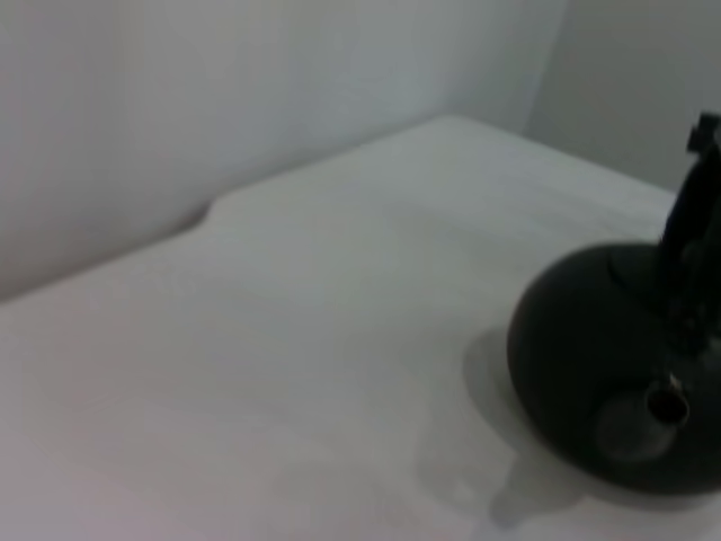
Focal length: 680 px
how far is it the teapot seen at (597,373) to point (158,44)
Give it in mm. Digits only. -> 289
the handle seen at (690,220) further than 500 mm from cam
Yes or no? -> No
I'd like the distance from the camera to point (92,191). Give it in mm. Digits only. -> 404
Point (43,202) and point (489,292): how much farther off is the second one? Give it in mm. Digits only. -> 64
